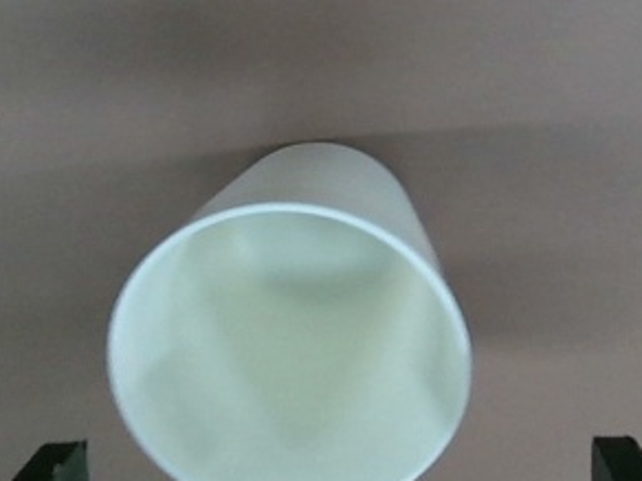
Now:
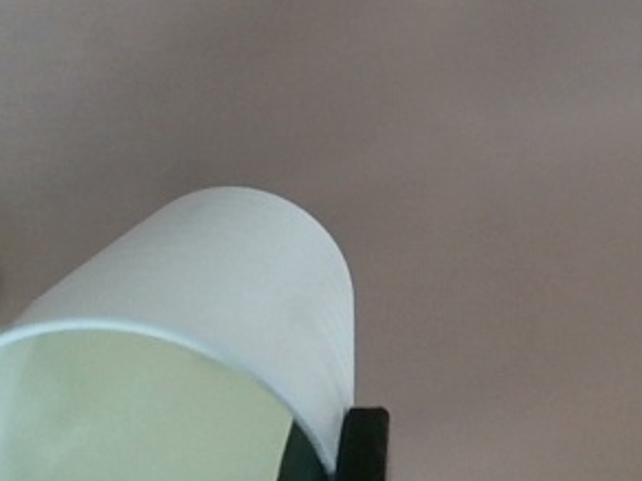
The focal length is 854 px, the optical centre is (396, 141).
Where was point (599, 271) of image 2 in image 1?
out of view
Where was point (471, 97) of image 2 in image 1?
out of view
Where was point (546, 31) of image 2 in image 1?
out of view
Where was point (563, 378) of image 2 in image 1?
out of view
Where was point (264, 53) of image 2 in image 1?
out of view
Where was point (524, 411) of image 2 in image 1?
out of view
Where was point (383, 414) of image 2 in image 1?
on the gripper
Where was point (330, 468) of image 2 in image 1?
on the gripper
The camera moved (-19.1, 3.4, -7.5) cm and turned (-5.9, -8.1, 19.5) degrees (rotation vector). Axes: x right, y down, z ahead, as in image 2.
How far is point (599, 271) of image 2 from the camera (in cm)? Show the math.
In image 1: out of view, so can't triangulate
Depth by eye ≈ 36.9 cm
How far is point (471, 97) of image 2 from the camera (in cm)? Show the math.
In image 1: out of view, so can't triangulate
Depth by eye ≈ 34.0 cm
